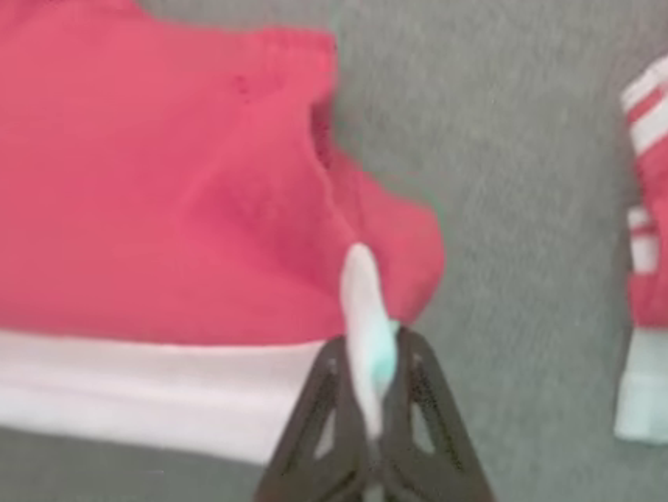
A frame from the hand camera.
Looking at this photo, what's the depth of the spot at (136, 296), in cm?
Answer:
15.9
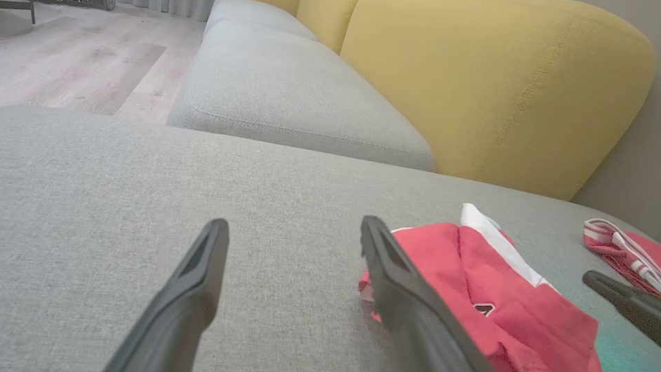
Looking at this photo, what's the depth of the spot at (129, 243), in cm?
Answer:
23.0
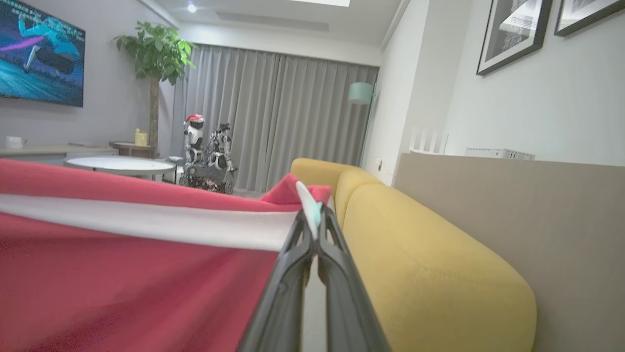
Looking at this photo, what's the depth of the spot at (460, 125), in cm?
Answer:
145.9
